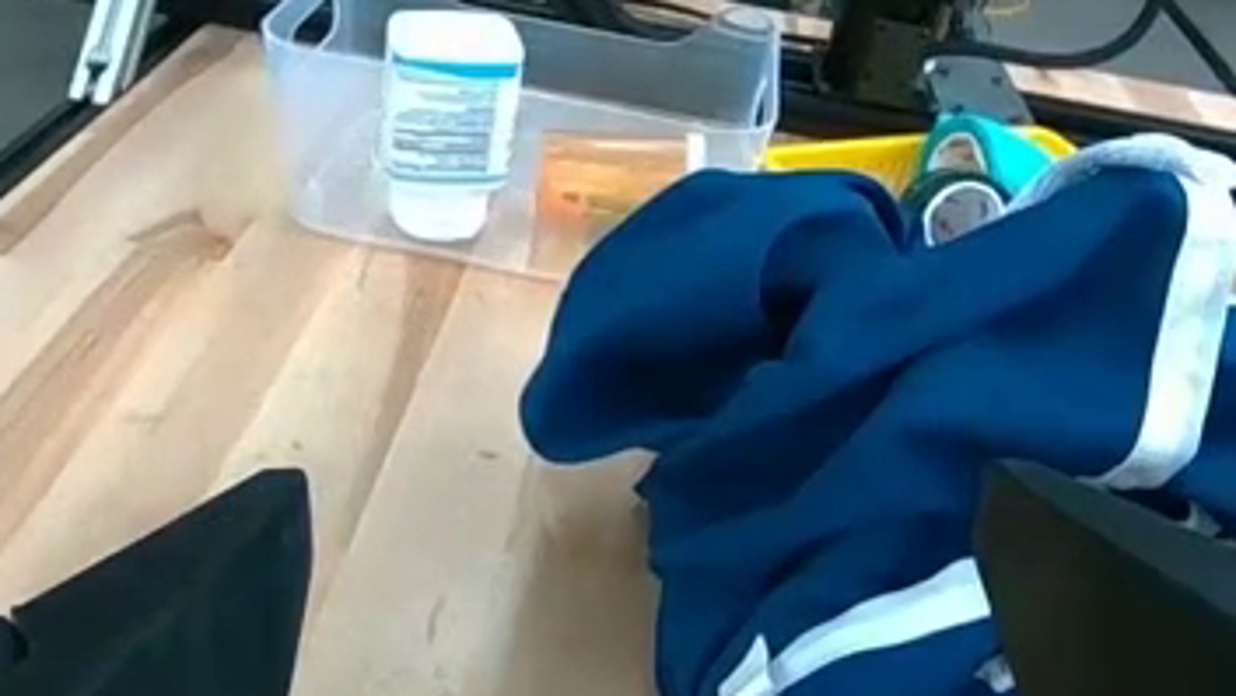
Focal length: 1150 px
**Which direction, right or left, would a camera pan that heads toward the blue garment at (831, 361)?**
Right.

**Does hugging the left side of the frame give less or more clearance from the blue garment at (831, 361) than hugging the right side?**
More.

